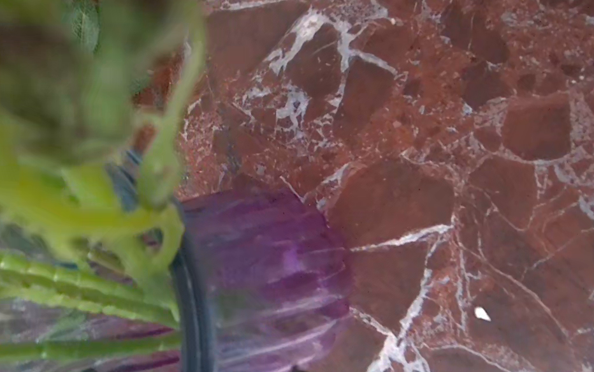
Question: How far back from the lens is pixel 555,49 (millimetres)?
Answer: About 284mm.

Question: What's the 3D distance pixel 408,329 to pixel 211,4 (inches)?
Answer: 10.1in

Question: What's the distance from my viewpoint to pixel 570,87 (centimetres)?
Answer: 28.0cm or so.

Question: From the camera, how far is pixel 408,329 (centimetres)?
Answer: Maybe 28.6cm.

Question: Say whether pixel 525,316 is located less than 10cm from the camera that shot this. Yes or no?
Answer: No

